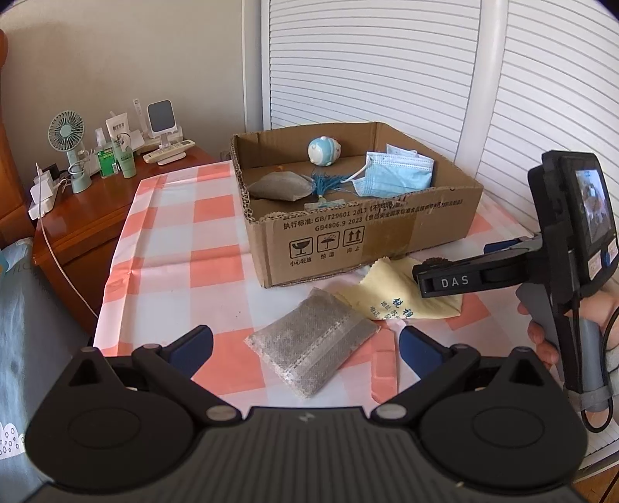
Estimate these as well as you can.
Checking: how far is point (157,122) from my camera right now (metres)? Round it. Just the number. 0.58
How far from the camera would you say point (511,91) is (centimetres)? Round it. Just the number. 33
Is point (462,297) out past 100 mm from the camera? Yes
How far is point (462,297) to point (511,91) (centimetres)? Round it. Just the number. 39
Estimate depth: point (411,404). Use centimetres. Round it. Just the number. 6
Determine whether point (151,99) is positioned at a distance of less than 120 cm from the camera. Yes
